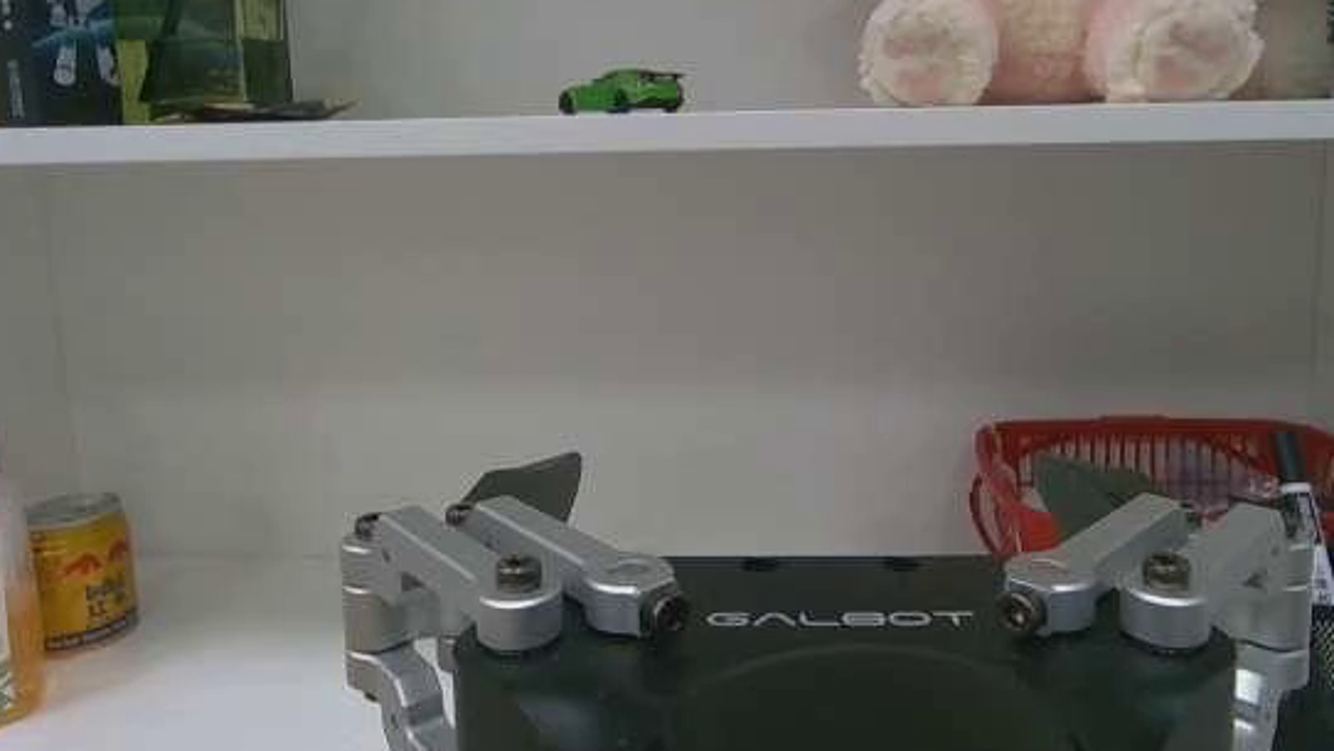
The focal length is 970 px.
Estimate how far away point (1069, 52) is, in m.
0.536
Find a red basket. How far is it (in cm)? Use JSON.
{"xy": [1194, 459], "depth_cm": 70.2}
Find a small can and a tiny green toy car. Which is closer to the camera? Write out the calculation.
Small can: at (79, 533), depth: about 62.7 cm
Tiny green toy car: at (621, 89), depth: about 51.9 cm
Comparison: 51.9 < 62.7
Closer: tiny green toy car
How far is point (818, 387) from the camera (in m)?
0.724
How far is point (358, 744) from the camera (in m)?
0.536
